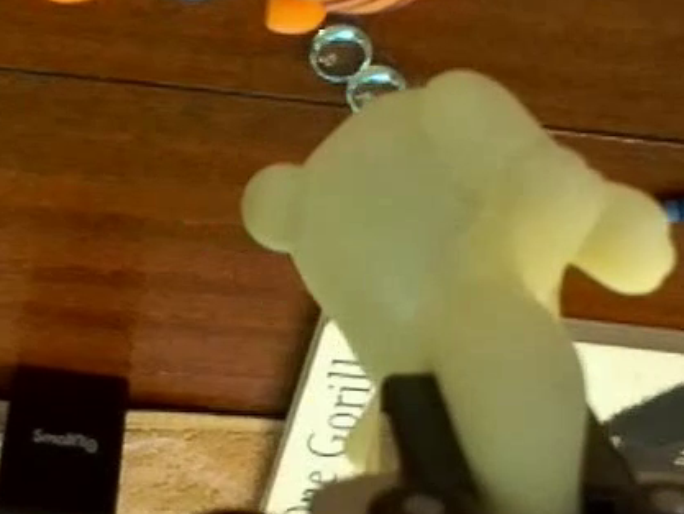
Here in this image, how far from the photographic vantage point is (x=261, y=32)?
35.8cm

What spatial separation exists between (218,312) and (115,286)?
41mm

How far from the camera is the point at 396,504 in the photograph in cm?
12.9

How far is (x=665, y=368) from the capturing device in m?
0.47

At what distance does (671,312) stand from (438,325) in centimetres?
31.5

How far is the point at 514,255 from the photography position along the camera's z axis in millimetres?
171

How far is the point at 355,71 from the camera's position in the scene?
0.36 m

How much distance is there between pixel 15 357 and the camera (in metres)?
0.48

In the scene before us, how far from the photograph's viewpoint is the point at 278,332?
0.47 meters

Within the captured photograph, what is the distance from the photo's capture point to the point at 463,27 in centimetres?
35.9

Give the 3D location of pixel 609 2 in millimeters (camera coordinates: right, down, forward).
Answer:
(76, -73, 355)

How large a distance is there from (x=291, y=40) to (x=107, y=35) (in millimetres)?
55

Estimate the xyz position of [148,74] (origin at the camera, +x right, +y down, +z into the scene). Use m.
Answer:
(-0.060, -0.056, 0.370)

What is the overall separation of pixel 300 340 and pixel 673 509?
13.54 inches

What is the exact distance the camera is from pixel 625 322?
464mm

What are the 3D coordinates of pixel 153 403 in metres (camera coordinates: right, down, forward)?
(-0.080, 0.062, 0.501)
